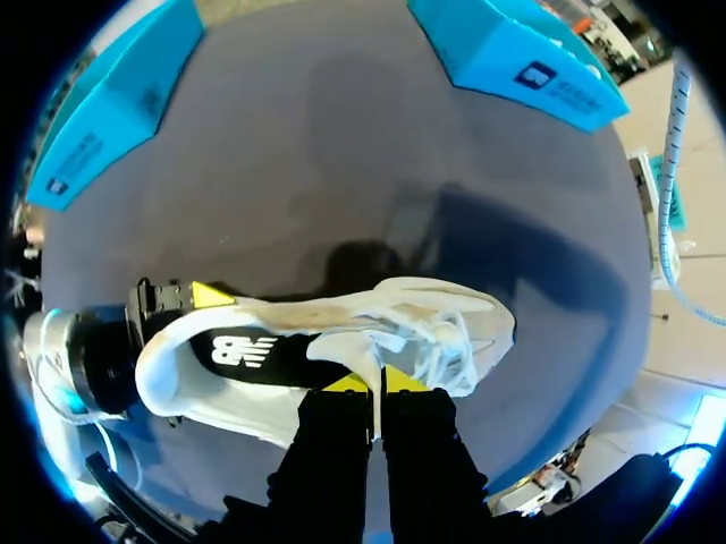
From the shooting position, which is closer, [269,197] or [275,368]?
[275,368]

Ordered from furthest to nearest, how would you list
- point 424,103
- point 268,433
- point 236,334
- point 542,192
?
point 542,192 > point 424,103 > point 236,334 > point 268,433

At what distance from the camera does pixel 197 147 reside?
0.593 ft

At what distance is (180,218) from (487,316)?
302mm

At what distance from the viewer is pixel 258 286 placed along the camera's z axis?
19.7 centimetres

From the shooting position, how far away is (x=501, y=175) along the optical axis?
0.238 meters

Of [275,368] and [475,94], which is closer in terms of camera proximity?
[275,368]

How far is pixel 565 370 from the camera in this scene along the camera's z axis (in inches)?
10.21

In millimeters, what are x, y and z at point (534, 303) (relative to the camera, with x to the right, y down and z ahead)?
(190, 30, 245)

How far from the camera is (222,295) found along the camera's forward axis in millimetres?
160

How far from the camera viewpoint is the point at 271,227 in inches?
7.82

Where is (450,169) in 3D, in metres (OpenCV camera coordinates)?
(0.076, -0.116, 0.227)

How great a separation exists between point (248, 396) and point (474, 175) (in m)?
0.305

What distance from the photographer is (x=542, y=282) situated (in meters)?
0.248

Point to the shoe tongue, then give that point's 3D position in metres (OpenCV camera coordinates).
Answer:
(360, 350), at (-0.009, 0.037, 0.118)

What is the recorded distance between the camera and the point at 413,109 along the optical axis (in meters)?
0.221

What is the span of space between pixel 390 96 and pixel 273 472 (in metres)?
0.463

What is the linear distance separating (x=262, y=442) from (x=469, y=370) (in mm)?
231
